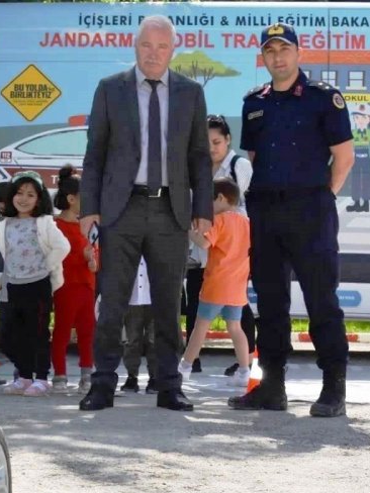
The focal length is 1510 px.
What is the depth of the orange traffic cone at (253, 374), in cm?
946.1
